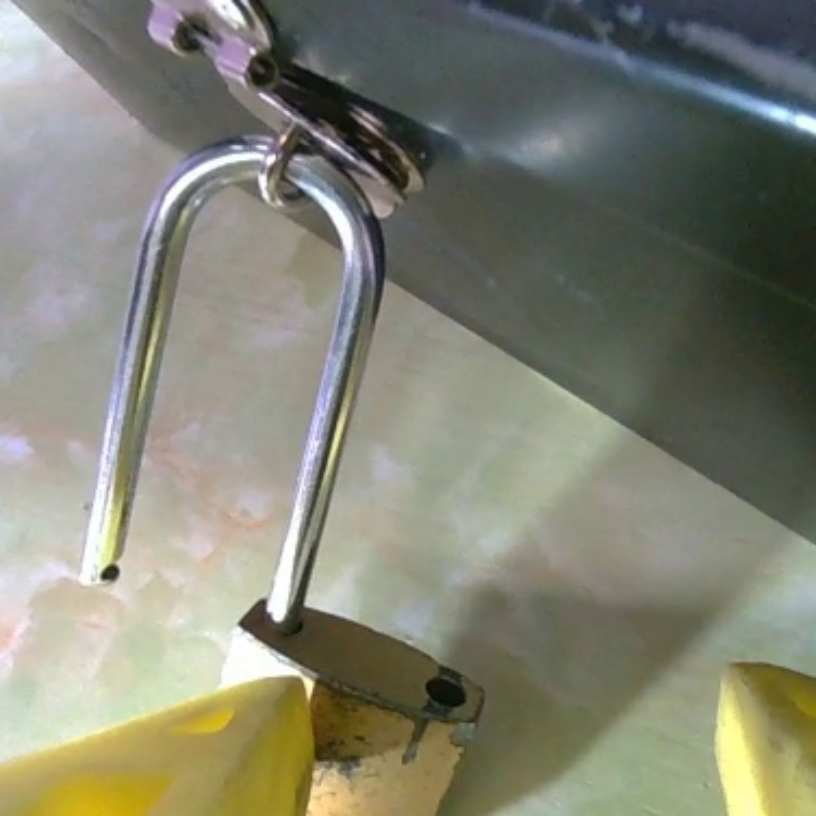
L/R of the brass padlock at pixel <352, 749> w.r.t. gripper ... left
